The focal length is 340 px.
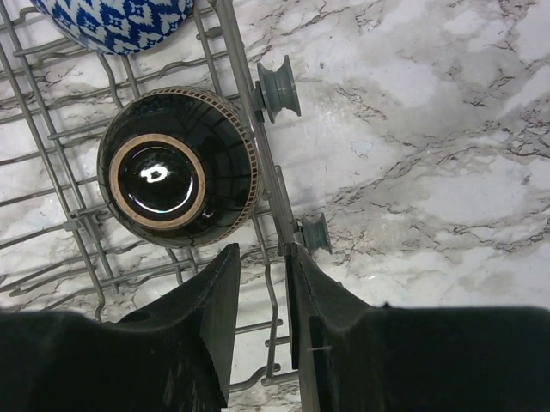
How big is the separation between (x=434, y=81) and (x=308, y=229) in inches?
5.43

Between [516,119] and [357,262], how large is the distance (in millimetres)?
156

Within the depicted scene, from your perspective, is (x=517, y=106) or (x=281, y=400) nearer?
(x=517, y=106)

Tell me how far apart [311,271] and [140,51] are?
19.8cm

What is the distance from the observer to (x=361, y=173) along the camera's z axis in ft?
0.828

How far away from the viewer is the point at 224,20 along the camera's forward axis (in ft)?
0.469

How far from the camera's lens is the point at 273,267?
0.890 feet

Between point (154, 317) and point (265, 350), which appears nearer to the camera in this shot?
point (154, 317)

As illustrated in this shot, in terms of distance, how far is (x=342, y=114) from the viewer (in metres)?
0.243

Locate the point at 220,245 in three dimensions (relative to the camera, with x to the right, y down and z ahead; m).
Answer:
(-0.046, 0.030, 0.269)

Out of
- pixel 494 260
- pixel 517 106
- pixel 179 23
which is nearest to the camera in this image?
pixel 179 23

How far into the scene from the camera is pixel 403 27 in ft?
0.751

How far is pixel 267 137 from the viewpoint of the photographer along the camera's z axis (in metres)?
0.248

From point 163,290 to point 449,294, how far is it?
23.5 centimetres

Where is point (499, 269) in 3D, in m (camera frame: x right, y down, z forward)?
(0.178, 0.049, 0.267)

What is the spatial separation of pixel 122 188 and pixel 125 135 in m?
0.030

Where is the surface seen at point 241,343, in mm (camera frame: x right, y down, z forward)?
(-31, 117, 289)

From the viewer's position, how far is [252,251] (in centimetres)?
26.7

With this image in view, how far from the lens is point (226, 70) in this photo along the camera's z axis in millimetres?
238

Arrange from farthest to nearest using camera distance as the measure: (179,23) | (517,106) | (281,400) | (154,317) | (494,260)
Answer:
(281,400)
(494,260)
(517,106)
(179,23)
(154,317)

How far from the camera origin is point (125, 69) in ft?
0.786

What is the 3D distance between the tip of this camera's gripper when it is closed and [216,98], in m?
0.114

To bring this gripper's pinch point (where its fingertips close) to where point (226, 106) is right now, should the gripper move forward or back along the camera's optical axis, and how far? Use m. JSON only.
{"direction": "forward", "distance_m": 0.060}

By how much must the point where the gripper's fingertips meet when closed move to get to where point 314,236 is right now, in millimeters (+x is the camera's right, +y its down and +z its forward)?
(30, -1, 72)

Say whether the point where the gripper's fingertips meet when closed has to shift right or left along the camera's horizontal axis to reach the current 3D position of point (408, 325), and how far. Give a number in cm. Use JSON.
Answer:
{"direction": "right", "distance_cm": 1.8}

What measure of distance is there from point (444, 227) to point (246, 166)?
163 mm
